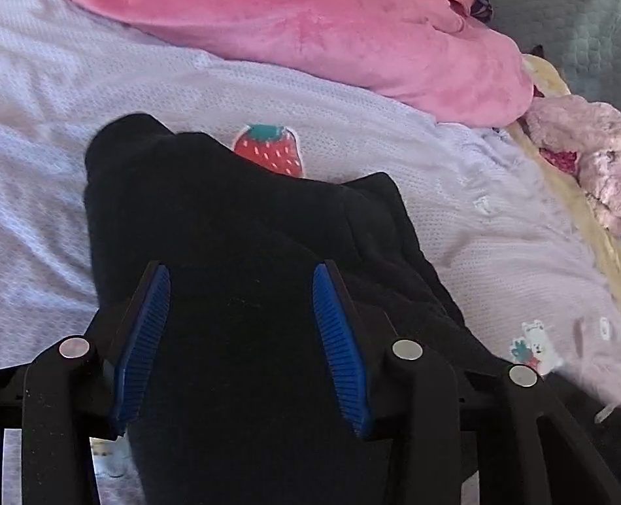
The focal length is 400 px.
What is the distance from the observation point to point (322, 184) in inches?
10.03

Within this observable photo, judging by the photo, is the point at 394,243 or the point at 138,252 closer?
the point at 138,252

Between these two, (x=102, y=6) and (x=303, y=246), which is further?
(x=102, y=6)

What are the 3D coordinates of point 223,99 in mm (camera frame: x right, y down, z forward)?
(-72, -127, 314)

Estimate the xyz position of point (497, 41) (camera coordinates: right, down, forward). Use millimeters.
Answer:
(385, -381, 648)

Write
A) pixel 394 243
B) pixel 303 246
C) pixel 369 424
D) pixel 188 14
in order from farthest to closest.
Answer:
pixel 188 14 > pixel 394 243 > pixel 303 246 > pixel 369 424

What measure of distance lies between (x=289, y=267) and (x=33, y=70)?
0.24 m

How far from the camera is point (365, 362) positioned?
83 millimetres

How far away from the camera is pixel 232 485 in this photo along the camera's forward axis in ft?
0.44

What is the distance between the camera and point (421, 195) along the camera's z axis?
0.38 meters

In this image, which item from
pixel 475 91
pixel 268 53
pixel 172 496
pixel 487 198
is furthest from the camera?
pixel 475 91

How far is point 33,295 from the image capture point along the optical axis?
0.17m

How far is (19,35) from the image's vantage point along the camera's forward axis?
0.764ft

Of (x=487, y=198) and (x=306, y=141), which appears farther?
(x=487, y=198)

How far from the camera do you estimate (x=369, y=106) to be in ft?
1.36

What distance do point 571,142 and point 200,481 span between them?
3.182 feet

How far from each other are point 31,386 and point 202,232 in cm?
13.1

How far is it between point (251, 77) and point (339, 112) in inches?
3.74

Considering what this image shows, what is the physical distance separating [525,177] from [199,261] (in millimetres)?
558

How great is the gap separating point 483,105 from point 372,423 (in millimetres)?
586

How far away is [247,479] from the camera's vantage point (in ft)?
0.44

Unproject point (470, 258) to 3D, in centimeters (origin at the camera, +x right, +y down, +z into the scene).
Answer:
(15.4, 1.1, 36.8)

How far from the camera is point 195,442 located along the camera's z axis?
0.14 m
